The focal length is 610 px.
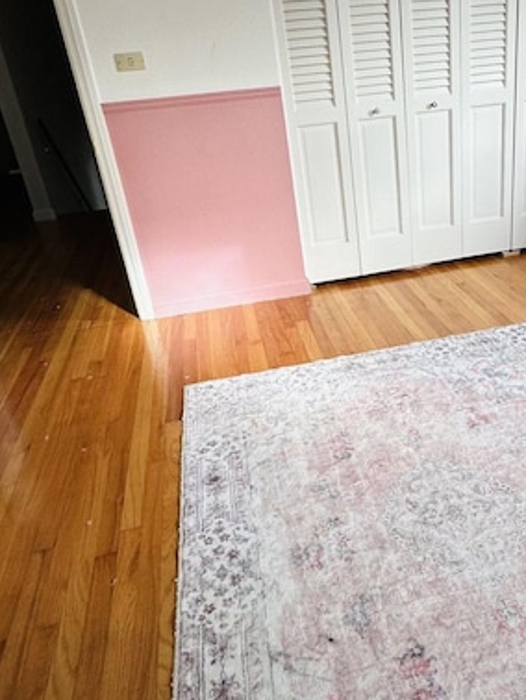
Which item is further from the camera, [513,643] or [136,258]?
[136,258]

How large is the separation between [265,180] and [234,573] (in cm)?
200

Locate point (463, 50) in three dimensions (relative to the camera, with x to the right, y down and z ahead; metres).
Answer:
(1.02, -1.50, 2.92)

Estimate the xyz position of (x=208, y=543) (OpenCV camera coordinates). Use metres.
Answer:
(-0.13, 0.54, 1.74)

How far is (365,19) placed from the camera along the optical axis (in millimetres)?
2842

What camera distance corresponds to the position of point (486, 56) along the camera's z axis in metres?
2.94

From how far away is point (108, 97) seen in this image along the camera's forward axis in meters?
2.85

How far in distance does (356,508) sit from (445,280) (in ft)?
5.93

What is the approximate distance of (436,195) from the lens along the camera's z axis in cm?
320

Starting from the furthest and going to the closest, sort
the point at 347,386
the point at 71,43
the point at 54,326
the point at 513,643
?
the point at 54,326 → the point at 71,43 → the point at 347,386 → the point at 513,643

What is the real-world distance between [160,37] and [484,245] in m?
1.95

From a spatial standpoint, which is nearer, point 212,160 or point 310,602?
point 310,602

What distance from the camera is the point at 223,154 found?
297 cm

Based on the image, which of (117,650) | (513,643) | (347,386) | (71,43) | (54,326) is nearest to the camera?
(513,643)

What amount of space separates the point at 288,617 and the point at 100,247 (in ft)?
11.6

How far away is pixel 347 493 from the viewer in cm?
182

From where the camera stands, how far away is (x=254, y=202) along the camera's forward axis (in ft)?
10.1

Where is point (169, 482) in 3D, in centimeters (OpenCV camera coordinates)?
(-27, 42, 204)

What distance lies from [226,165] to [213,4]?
2.20 feet

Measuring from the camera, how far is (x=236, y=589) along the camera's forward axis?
158 centimetres

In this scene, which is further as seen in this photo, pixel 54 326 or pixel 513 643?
pixel 54 326

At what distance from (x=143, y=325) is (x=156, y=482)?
4.27ft

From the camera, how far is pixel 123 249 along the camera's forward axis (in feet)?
10.3
